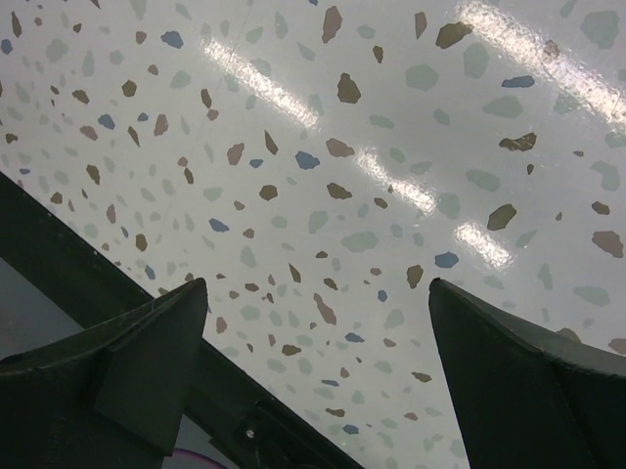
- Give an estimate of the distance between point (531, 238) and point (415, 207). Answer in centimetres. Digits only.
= 7.5
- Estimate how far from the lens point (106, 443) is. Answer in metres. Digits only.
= 0.080
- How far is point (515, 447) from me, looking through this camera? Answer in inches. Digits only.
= 3.3
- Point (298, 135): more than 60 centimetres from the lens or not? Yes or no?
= No.
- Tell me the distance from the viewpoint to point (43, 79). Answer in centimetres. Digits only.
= 34.2
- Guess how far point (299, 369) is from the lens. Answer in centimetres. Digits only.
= 35.5
